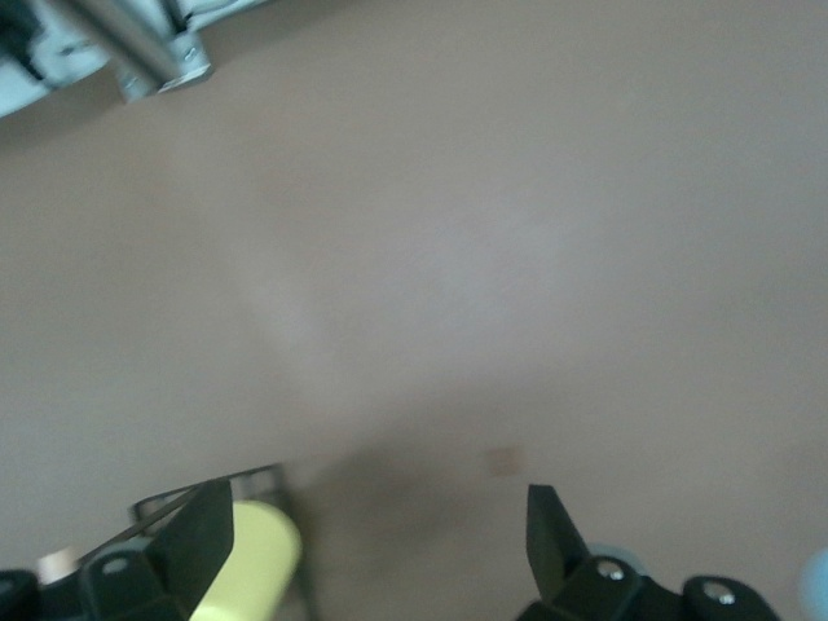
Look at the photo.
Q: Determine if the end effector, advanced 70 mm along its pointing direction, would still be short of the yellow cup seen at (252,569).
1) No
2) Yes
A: 2) Yes
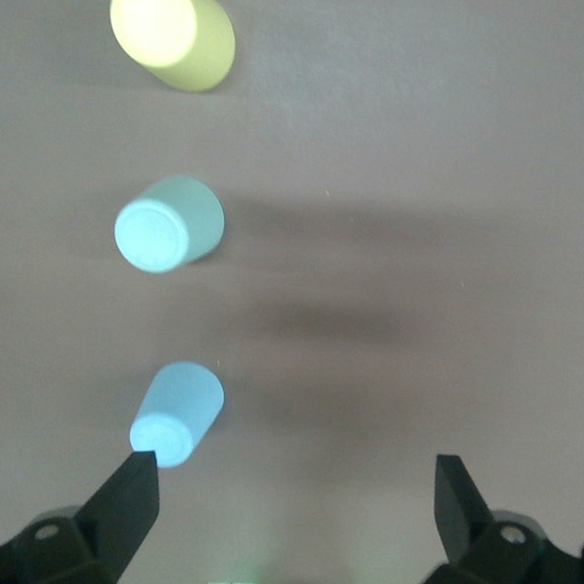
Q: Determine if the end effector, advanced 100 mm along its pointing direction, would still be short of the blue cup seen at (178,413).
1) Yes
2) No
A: 1) Yes
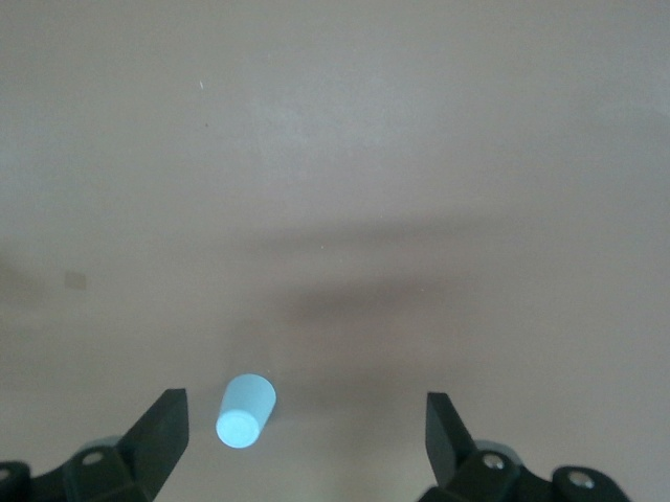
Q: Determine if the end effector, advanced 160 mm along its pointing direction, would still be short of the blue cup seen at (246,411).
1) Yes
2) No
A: 1) Yes
